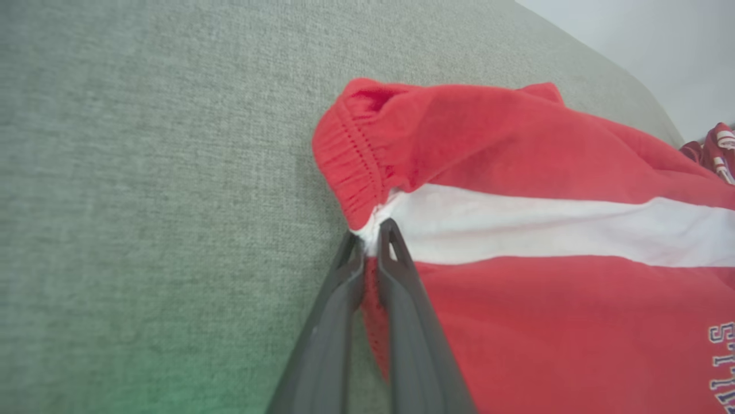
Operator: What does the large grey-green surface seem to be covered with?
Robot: It seems to be covered with woven fabric.
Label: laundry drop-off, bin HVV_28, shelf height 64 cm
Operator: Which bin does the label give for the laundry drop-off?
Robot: Bin HVV_28
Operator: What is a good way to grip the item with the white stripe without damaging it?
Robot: Pinch it gently and avoid tugging
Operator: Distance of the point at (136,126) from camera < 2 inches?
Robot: no
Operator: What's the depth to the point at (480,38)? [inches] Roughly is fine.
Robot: approx. 8 inches
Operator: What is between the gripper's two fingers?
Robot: The edge of the striped garment
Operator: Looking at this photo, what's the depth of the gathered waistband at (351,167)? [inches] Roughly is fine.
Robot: approx. 4 inches
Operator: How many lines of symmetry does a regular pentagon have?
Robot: Five
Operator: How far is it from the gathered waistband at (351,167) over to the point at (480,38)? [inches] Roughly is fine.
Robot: approx. 8 inches
